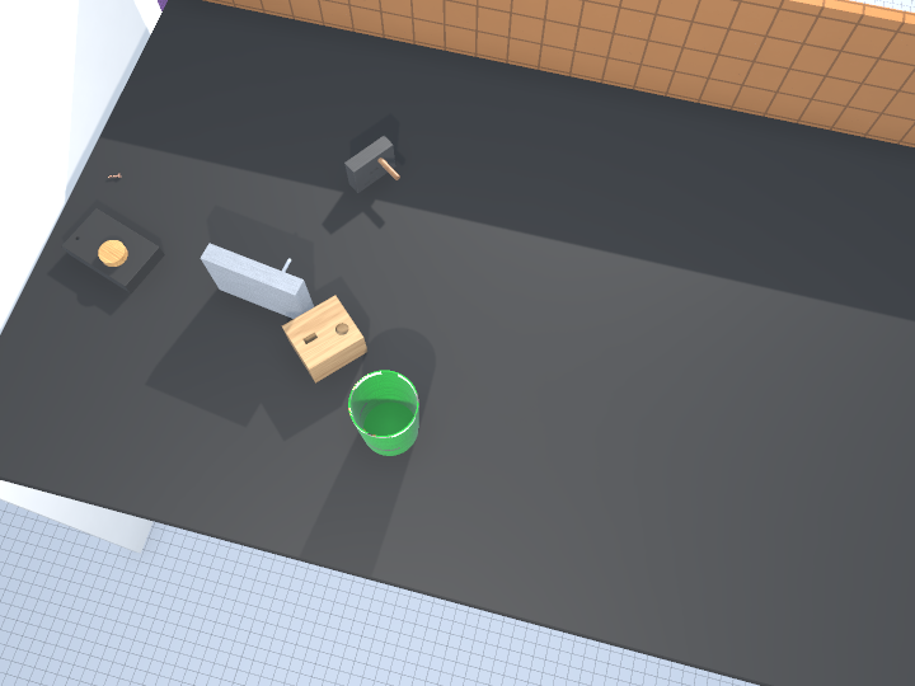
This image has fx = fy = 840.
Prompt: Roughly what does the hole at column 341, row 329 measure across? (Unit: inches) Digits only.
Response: 0.7

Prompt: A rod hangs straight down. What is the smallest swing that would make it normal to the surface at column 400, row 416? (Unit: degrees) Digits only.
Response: 0

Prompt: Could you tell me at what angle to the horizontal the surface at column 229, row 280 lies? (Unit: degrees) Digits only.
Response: 90

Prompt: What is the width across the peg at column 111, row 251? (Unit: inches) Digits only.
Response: 1.5

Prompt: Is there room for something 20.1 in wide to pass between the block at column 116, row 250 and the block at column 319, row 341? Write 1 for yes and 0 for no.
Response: 0

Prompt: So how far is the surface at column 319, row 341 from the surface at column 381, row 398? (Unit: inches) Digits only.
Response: 4.5

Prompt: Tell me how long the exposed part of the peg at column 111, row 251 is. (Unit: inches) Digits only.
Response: 0.5

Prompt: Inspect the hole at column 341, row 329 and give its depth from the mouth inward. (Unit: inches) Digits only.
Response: 0.3

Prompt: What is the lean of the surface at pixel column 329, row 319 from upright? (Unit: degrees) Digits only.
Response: 89

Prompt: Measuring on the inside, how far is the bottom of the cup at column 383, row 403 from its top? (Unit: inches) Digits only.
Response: 4.3

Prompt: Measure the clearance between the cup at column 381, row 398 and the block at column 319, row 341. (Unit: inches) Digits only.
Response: 2.8

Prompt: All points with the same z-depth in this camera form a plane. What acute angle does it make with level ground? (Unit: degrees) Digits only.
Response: 22

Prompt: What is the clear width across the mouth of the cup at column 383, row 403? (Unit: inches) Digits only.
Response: 3.3

